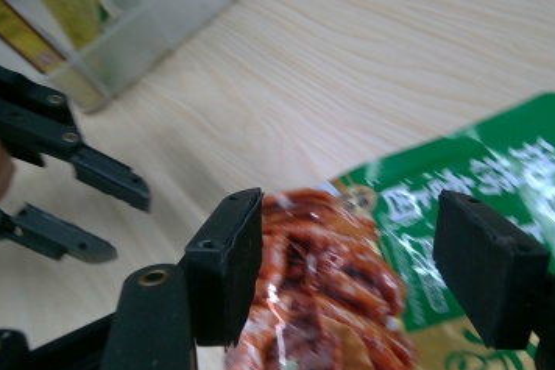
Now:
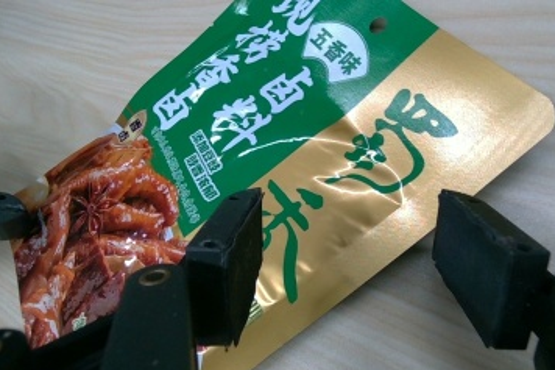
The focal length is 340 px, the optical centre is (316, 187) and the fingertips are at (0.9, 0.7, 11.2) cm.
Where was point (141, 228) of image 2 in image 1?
[363, 306]
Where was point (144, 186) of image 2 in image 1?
[368, 266]
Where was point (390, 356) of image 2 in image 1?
out of view
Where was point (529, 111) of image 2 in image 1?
out of view
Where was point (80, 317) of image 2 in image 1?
[291, 362]
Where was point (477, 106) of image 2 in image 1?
out of view
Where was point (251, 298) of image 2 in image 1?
out of view
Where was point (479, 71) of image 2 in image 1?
out of view
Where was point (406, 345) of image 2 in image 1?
out of view
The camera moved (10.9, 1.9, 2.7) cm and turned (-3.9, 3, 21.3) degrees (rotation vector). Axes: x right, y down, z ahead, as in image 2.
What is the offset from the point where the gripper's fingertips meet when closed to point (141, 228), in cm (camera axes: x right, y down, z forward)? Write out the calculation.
Match in image 1: (363, 306)
Lens distortion: small
Corrected for the turn = (363, 306) rotated by (3.9, -3, -21.3) degrees = (379, 259)
Shift in x = 379 - 141 = 238 px
Pixels from centre = 379 - 316 = 63 px
Depth = (focal length × move right - pixels from centre × move ahead) / shift = (340 × 10.9 - 63 × 2.7) / 238 = (3706 - 170.1) / 238 = 3535.9 / 238 = 14.9 cm
Right of the camera = (x - centre x) × depth / focal length = (141 - 316) × 14.9 / 340 = -7.7 cm
Down from the camera = (y - centre y) × depth / focal length = (228 - 187) × 14.9 / 340 = 1.8 cm
From the fingertips = (right, down, depth) - fingertips = (-7.7, 1.8, 14.9) - (0.9, 0.7, 11.2) = (-8.6, 1.1, 3.7) cm
If I closed now, would that point be between the fingertips? no
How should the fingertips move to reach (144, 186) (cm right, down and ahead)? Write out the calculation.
Match in image 1: (368, 266)
Lens distortion: small
Corrected for the turn = (368, 266) rotated by (3.9, -3, -21.3) degrees = (370, 221)
Shift in x = 370 - 144 = 226 px
Pixels from centre = 370 - 316 = 54 px
Depth = (focal length × move right - pixels from centre × move ahead) / shift = (340 × 10.9 - 54 × 2.7) / 226 = (3706 - 145.8) / 226 = 3560.2 / 226 = 15.8 cm
Right of the camera = (x - centre x) × depth / focal length = (144 - 316) × 15.8 / 340 = -8.0 cm
Down from the camera = (y - centre y) × depth / focal length = (186 - 187) × 15.8 / 340 = 0.0 cm
From the fingertips = (right, down, depth) - fingertips = (-8.0, 0.0, 15.8) - (0.9, 0.7, 11.2) = (-8.9, -0.7, 4.6) cm
If I closed now, would that point be between the fingertips? no
